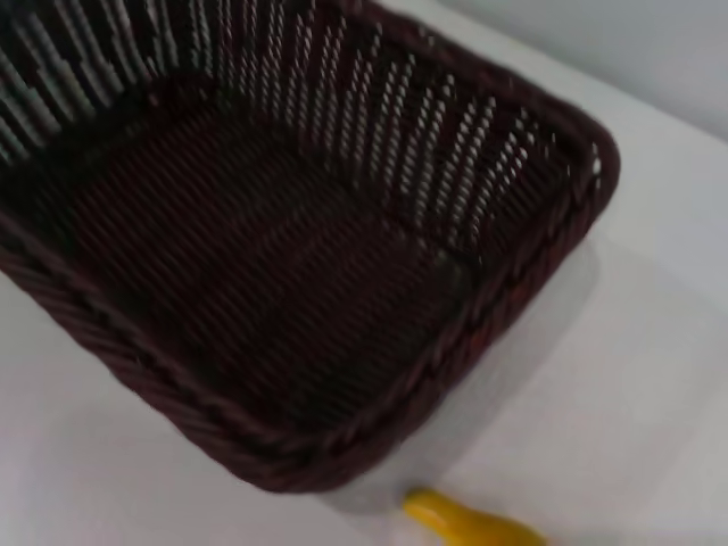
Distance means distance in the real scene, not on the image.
Say how far the point at <308, 157> is from the point at <711, 263>. -> about 23.2 centimeters
what is distance of the point at <272, 34> to the camera -> about 36.6 centimeters
How far does the point at <98, 379> sit from the point at <214, 68>? -> about 19.4 centimeters
Checking: how far is the point at <308, 157> from my camera right now? -> about 40.5 centimeters
